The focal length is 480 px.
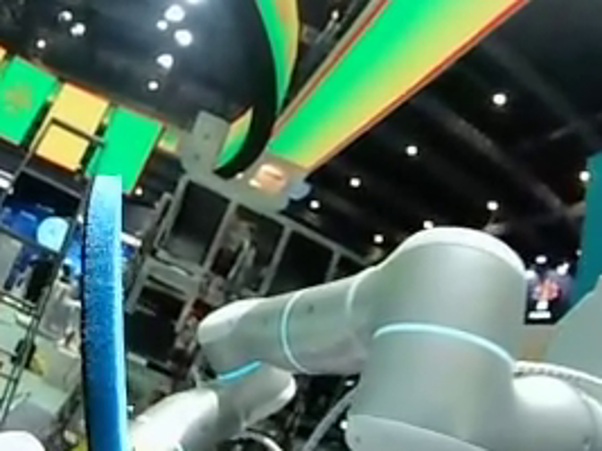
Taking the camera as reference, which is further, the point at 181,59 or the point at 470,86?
the point at 181,59

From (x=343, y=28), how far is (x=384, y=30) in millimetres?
1102

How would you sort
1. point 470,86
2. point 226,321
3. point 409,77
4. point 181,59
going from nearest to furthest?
point 226,321 → point 409,77 → point 470,86 → point 181,59

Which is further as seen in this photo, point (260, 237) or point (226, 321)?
point (260, 237)

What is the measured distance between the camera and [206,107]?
7210 millimetres

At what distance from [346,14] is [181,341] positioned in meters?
4.56

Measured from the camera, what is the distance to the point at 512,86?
5157 millimetres

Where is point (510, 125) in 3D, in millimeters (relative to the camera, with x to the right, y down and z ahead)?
(2817, -1294, 5712)

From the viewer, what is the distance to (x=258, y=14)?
4.38 metres

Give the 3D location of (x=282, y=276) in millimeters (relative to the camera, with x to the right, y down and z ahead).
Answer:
(-88, 248, 2362)

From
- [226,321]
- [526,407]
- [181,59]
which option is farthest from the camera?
[181,59]

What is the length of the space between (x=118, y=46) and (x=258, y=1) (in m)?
3.21

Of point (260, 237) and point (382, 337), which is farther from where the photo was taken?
point (260, 237)

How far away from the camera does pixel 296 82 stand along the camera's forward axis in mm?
6032

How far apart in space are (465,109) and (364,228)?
276.0 centimetres

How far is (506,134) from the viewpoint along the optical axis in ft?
19.25

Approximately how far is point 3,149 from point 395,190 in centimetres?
609.9

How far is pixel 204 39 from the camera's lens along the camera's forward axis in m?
5.98

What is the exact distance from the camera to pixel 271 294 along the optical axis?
2.34 m

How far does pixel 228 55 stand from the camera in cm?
616.3

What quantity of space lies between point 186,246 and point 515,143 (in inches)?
206.65

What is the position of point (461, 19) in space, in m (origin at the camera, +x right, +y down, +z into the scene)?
(1.612, -1.853, 3.969)

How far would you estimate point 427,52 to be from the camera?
14.796 ft
